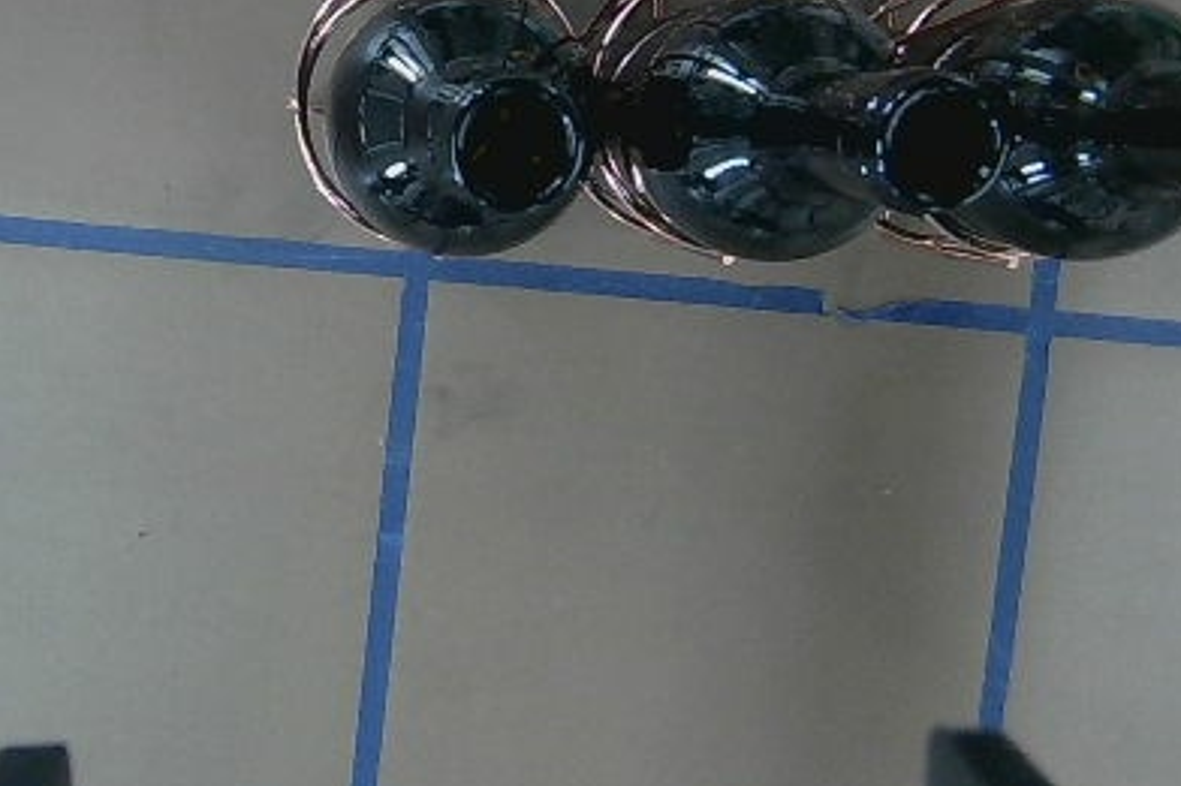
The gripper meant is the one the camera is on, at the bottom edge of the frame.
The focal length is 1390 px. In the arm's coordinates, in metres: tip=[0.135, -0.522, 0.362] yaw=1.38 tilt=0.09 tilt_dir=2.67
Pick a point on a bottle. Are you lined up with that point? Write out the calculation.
Bottle: at (763, 118)
Where the gripper would land: (397, 406)
Gap right in the picture ≈ 0.084 m
Gap up in the picture ≈ 0.089 m
Picture right, in the arm's axes = (cos(yaw), sin(yaw)) = (cos(1.38), sin(1.38)) = (0.190, 0.982)
Picture up, in the arm's axes = (-sin(yaw), cos(yaw)) = (-0.982, 0.190)
Move = gap right × picture right + gap up × picture up = 0.084 × (0.190, 0.982) + 0.089 × (-0.982, 0.190) = (-0.071, 0.099) m
Goal = tip + move = (0.135, -0.522) + (-0.071, 0.099) = (0.064, -0.423) m
Distance to move = √((-0.071)² + 0.099²) = 0.122 m
Lined up (within 0.02 m)? 0.122 ≥ 0.02, so no
